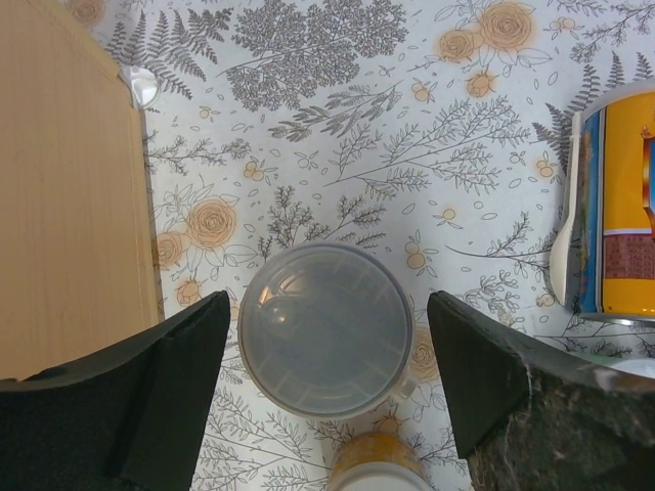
the white lid at pixel 379,476 side relative to gripper (left/right): right
